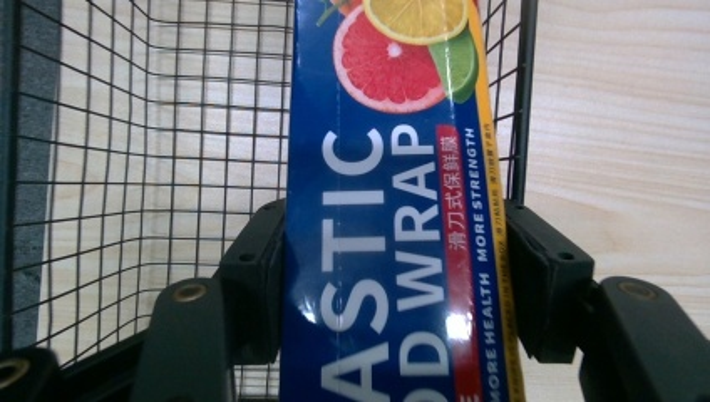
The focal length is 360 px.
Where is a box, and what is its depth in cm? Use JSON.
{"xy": [401, 324], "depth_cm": 7.1}
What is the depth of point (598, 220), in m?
0.19
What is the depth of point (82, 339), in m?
0.18
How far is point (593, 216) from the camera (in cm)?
19.2
